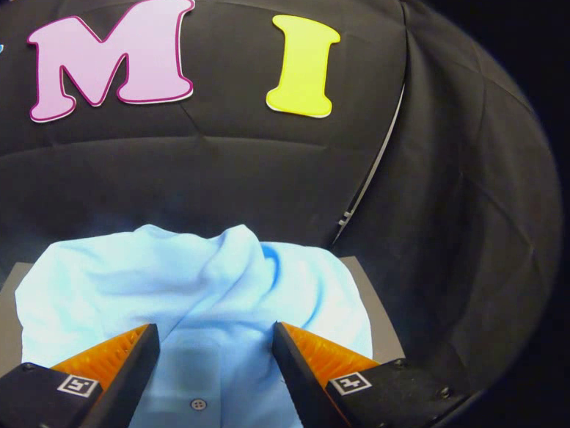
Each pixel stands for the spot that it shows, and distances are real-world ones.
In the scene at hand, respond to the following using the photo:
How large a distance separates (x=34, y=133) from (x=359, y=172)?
835 mm

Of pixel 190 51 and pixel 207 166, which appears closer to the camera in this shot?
pixel 190 51

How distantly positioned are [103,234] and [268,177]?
464mm

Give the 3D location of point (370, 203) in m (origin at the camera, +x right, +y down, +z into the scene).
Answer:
(0.271, -0.039, 0.719)

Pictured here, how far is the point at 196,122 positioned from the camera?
16.97 inches

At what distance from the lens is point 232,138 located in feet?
1.585

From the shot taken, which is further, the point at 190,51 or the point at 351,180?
the point at 351,180

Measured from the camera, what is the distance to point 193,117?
42.1 centimetres

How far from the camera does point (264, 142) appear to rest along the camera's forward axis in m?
0.517

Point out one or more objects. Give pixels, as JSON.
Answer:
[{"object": "grey flat counter", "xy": [1, 325]}]

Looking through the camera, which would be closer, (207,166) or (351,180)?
(207,166)

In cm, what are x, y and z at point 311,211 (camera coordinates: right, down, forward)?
(7.9, -0.8, 71.3)

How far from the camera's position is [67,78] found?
0.243 metres

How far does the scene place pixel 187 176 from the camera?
498 mm

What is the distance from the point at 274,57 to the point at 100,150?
0.429 m

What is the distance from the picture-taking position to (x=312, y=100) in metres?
0.489

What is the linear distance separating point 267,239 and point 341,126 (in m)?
0.425

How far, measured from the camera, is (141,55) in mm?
294
